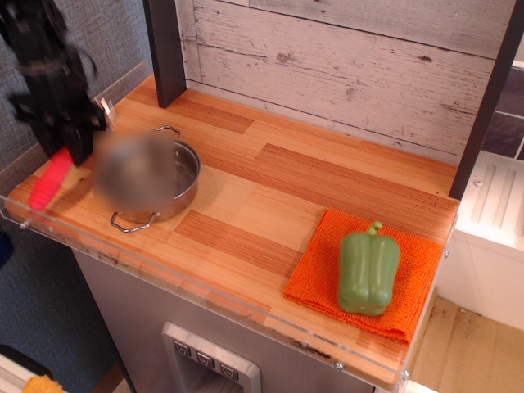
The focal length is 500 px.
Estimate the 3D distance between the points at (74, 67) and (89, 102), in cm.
3.4
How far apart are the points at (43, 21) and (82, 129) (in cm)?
9.7
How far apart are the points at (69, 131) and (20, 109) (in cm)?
6.4
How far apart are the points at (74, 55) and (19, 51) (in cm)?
5.0
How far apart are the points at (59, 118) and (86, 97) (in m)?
0.03
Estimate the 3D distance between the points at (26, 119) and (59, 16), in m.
0.10
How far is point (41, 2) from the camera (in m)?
0.38
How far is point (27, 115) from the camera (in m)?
0.46
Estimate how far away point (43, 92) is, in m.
0.43
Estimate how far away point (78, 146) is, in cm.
45.6
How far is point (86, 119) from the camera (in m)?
0.46
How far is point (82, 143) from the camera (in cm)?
45.7
